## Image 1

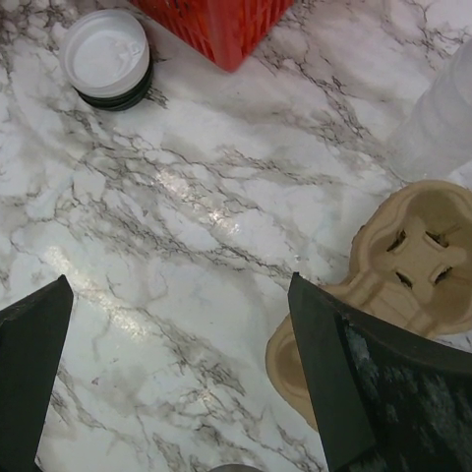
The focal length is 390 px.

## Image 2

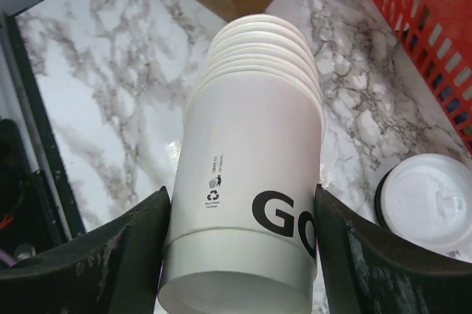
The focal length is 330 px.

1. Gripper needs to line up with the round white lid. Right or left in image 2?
Right
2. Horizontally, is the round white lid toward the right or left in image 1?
Left
